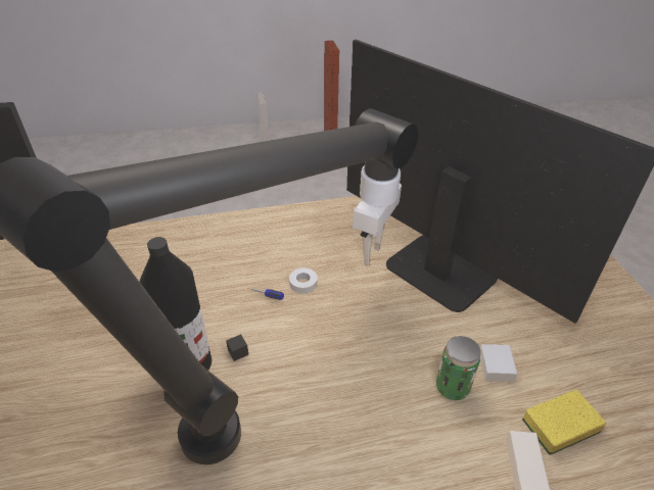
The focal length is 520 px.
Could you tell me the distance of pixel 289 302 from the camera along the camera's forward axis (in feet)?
3.771

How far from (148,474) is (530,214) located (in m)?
0.805

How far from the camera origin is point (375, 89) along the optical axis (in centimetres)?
110.7

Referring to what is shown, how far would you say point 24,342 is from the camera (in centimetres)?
106.0

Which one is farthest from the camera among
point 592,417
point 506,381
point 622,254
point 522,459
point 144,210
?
point 622,254

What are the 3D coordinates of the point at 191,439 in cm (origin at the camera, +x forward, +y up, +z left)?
(86.8, -32.3, 22.5)

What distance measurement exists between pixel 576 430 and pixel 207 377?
624 millimetres

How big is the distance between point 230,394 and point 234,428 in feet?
0.347

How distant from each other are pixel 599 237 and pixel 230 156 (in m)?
0.643

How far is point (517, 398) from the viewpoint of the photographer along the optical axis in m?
0.973

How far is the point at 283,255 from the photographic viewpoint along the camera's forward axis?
1265 millimetres

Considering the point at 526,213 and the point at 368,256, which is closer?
the point at 526,213

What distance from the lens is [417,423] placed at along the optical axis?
0.933m

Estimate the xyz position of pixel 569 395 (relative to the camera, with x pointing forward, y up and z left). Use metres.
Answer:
(0.942, -0.271, -0.437)

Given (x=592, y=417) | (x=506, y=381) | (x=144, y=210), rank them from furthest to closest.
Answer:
(x=506, y=381)
(x=592, y=417)
(x=144, y=210)

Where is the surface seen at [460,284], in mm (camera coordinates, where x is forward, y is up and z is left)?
(1184, -89, -301)

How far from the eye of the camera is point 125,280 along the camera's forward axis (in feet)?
1.849

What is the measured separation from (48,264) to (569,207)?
803 millimetres

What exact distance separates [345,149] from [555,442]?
0.597 m

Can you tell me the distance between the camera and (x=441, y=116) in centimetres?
101.4

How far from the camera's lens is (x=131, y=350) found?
0.640m

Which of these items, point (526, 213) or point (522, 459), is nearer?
point (522, 459)

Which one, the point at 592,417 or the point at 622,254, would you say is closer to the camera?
the point at 592,417
